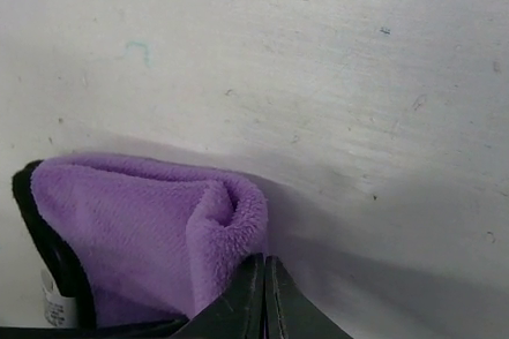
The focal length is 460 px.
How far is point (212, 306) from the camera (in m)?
0.099
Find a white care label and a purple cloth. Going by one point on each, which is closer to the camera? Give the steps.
White care label: pixel (60, 309), depth ≈ 21.8 cm
Purple cloth: pixel (161, 233), depth ≈ 17.8 cm
Compare the depths: 17.8 < 21.8
Answer: purple cloth
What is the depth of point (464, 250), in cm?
13.5
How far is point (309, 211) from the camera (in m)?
0.160
